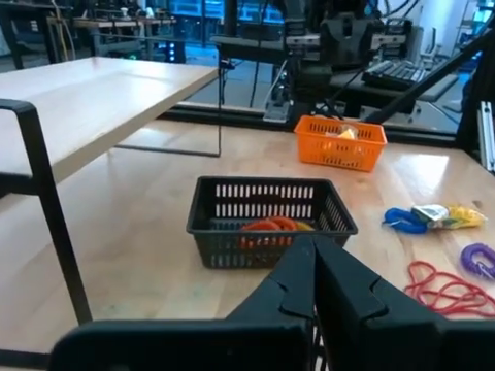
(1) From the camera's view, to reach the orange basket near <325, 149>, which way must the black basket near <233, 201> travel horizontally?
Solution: Right
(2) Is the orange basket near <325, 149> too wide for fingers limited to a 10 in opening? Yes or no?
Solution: No
